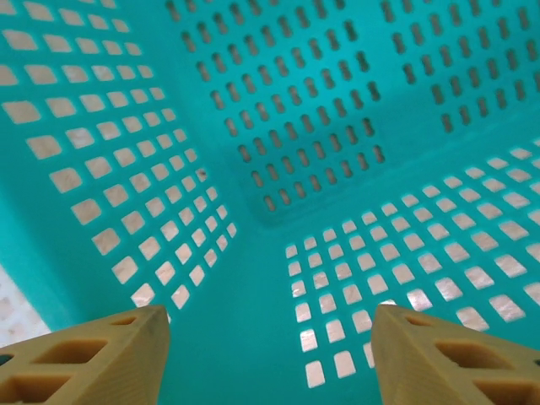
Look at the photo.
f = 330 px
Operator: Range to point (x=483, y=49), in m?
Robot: 0.179 m
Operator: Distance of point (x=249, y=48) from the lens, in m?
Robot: 0.192 m
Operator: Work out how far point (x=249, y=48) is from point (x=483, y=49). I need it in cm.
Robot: 12.9 cm
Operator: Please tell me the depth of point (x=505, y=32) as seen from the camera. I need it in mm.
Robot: 177 mm
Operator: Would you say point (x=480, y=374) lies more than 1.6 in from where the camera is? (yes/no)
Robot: yes
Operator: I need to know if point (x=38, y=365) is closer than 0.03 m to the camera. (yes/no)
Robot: no
